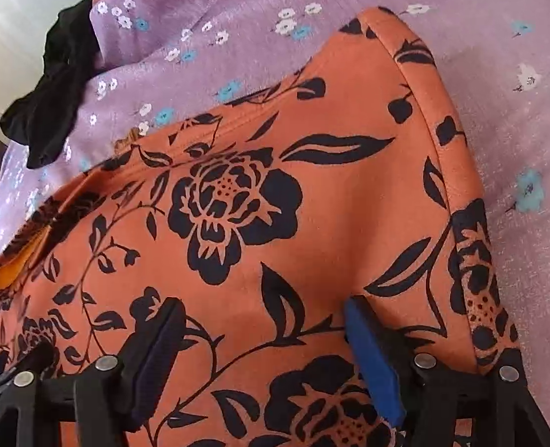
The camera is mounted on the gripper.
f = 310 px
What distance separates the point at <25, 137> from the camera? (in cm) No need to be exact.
It's about 41cm away.

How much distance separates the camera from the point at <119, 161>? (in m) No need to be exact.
Depth: 0.23m.

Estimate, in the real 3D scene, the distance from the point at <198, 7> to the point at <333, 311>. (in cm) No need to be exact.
I'd say 43cm.

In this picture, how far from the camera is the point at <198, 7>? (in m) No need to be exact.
Maybe 0.34m.

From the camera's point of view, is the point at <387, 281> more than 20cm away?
no

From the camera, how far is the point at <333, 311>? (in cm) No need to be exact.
The point at <333, 311> sits about 11cm away.

